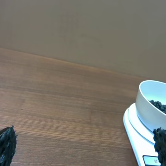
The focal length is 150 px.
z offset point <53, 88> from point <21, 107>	9 centimetres
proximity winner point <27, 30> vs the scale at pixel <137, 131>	the scale at pixel <137, 131>
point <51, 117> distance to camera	33 centimetres
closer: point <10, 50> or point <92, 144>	point <92, 144>
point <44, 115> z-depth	33 centimetres
